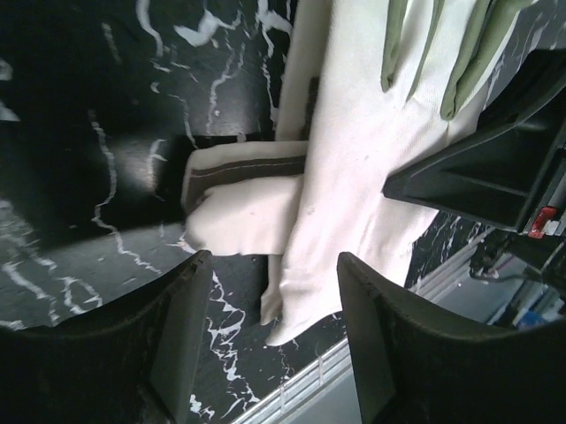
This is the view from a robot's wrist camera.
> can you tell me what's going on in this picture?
a piece of white fabric with green strips lies on a black marbled surface, with dark gripper fingers at the bottom and another black gripper-like part reaching in from the right.
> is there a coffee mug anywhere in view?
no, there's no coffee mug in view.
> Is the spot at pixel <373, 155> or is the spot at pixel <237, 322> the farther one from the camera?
spot at pixel <237, 322>
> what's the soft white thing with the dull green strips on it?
it looks like a piece of white fabric, maybe a garment, with dull green strips.
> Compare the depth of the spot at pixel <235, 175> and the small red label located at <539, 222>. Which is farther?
small red label located at <539, 222>
